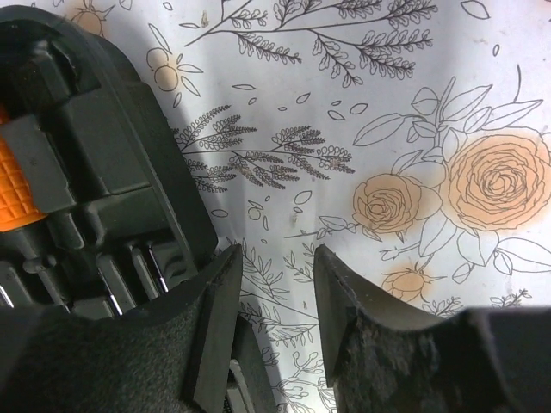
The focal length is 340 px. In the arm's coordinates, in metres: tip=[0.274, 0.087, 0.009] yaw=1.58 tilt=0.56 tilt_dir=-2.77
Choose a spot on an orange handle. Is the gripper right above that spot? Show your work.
Orange handle: at (20, 212)
Where the gripper would land: (279, 246)
Offset right in the image ≈ -0.106 m
Offset up in the image ≈ 0.020 m
Image right, in the arm's axes = (cos(yaw), sin(yaw)) = (cos(1.58), sin(1.58)) = (-0.009, 1.000)
Image up, in the arm's axes = (-sin(yaw), cos(yaw)) = (-1.000, -0.009)
Move = offset right × image right + offset up × image up = -0.106 × (-0.009, 1.000) + 0.020 × (-1.000, -0.009) = (-0.019, -0.106) m
Target = tip + move = (0.274, 0.087) + (-0.019, -0.106) = (0.255, -0.019) m
Distance to move = √((-0.019)² + (-0.106)²) = 0.108 m
Lined up (within 0.02 m)? 0.108 ≥ 0.02, so no
